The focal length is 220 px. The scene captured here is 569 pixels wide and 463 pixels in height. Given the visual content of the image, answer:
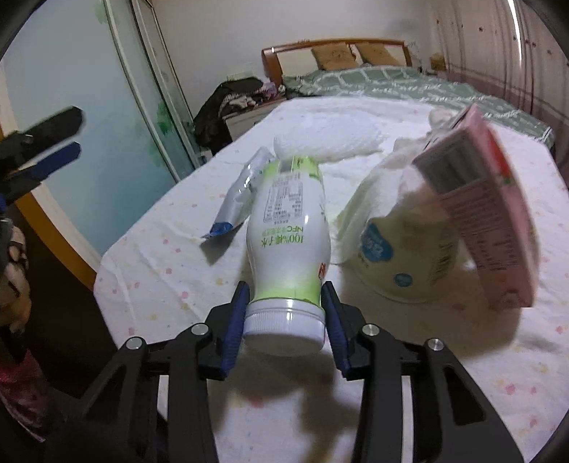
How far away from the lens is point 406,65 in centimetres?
195.0

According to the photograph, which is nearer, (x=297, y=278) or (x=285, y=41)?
(x=297, y=278)

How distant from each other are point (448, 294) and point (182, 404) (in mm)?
160

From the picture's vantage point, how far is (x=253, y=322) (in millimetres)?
84

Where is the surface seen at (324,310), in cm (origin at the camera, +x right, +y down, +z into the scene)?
(1.8, 3.5, 9.5)

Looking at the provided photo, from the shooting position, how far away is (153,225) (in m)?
0.260

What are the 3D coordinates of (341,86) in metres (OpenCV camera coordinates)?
(0.454, -1.164, 1.471)

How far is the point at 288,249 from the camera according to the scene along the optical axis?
0.107 meters

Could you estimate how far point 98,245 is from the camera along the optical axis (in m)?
0.304

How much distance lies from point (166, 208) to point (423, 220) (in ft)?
0.995

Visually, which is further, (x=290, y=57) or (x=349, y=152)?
(x=290, y=57)

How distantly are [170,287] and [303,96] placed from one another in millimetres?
1786

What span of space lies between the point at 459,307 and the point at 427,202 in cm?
7.9

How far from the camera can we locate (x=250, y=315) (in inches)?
3.49

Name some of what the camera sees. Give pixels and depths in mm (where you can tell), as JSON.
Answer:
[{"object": "white cup", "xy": [402, 249], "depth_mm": 114}, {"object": "pink carton", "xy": [482, 220]}]

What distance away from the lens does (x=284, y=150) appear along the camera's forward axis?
0.887ft

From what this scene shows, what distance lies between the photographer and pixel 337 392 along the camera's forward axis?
98 mm

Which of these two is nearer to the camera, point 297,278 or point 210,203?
point 297,278
